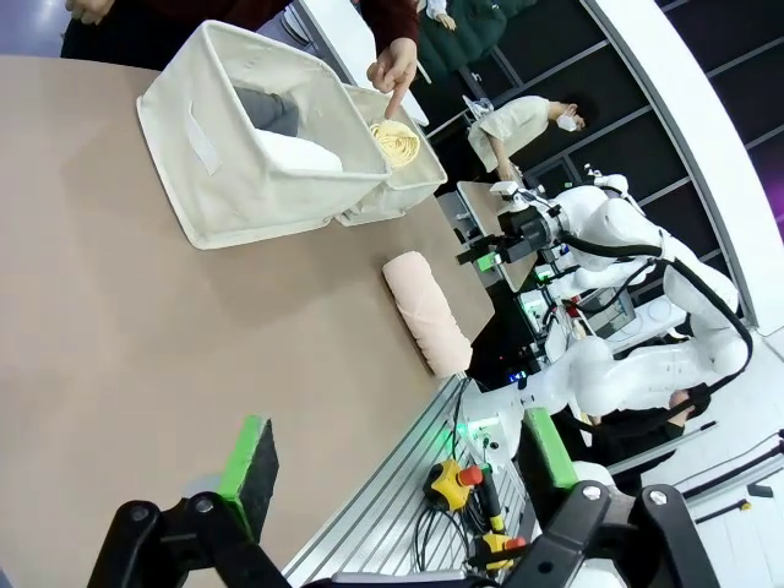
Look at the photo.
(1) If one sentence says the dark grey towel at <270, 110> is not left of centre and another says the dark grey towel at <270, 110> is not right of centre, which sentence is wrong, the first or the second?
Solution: The first
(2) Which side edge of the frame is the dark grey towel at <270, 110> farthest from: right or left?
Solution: Right
